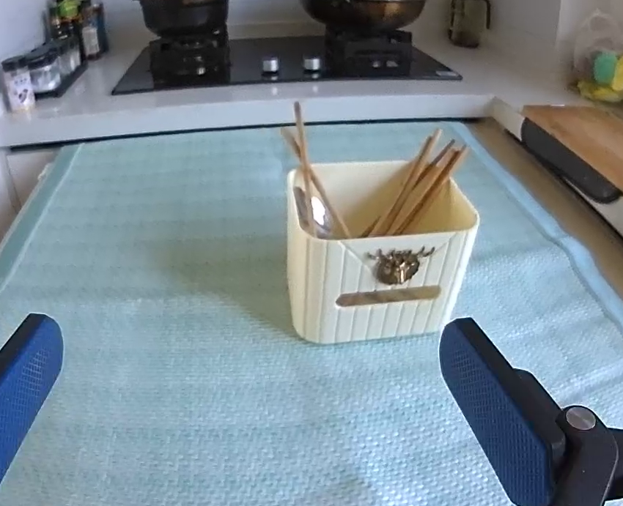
Question: Please tell me the depth of the spot at 505,3 as seen from the camera. In cm, please.
Answer: 100.8 centimetres

Question: Can you measure the spot at 155,439 to the spot at 505,3, in cm?
Answer: 124.3 centimetres

Question: Of the spot at 261,288 and the spot at 456,337, which is a longer way from the camera?
Answer: The spot at 261,288

